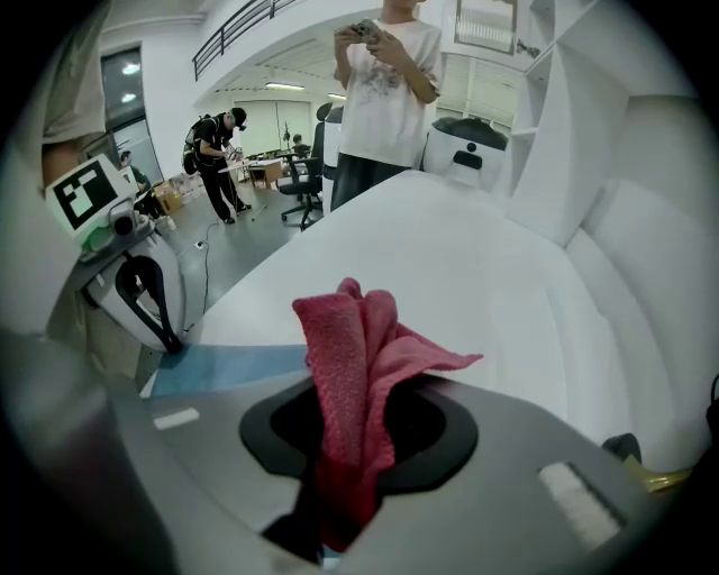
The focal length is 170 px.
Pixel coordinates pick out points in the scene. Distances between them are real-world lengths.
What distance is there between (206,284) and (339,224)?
5.048ft

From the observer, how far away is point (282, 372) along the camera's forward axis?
112 millimetres

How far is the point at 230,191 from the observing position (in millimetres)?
1716

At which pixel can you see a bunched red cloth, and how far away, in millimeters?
[353,336], 85 millimeters

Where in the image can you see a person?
(387, 80)

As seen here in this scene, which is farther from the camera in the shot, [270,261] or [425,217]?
[425,217]

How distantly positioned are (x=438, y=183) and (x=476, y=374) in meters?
0.604

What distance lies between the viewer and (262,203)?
2151 millimetres

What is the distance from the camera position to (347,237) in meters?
0.240

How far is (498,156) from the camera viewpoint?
0.644 meters

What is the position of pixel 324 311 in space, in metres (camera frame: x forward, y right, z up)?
(0.083, -0.020, -0.014)

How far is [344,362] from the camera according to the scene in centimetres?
7.6

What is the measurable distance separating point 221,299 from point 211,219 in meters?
2.871

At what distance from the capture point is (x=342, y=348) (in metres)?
0.079

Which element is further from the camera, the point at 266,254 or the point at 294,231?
the point at 294,231

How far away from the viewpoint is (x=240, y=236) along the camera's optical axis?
1.575m

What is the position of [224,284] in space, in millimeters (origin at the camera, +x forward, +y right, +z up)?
(1126, -1115, -12)

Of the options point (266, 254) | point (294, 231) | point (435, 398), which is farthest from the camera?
point (294, 231)

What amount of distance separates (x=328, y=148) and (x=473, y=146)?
934 mm
